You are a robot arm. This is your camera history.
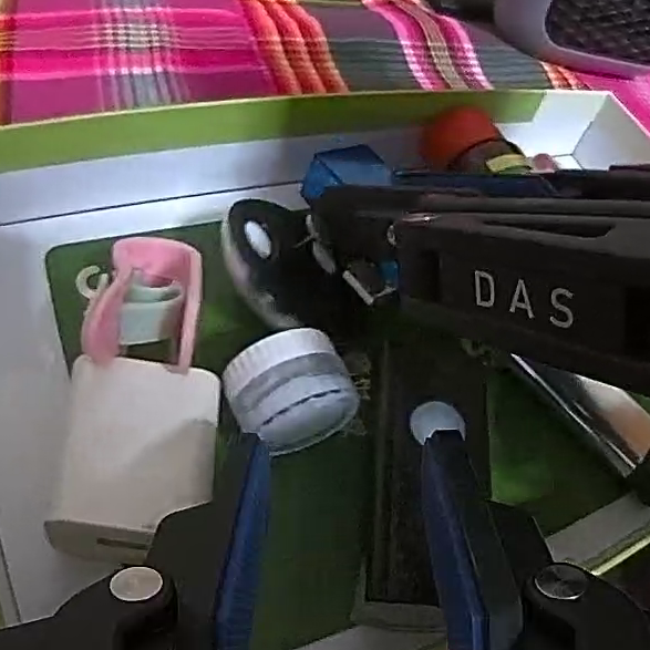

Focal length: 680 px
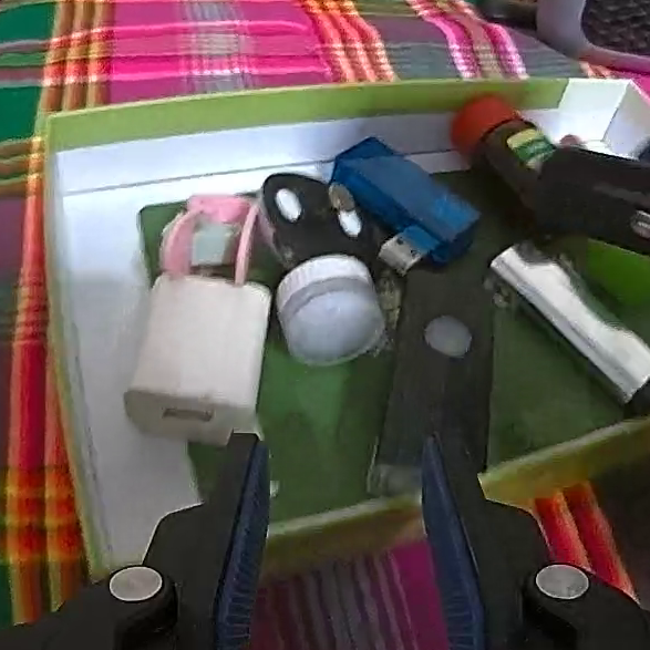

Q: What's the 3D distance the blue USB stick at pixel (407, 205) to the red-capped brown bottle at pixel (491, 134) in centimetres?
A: 4.5 centimeters
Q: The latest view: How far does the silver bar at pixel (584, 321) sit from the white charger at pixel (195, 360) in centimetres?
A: 12.2 centimeters
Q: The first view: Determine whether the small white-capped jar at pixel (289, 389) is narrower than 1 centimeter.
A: no
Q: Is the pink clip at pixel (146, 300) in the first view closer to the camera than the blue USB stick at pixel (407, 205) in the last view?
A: yes
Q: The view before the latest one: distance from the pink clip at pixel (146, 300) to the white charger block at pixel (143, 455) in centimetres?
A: 3.2 centimeters
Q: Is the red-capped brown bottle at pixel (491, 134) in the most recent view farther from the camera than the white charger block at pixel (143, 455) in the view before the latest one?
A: yes
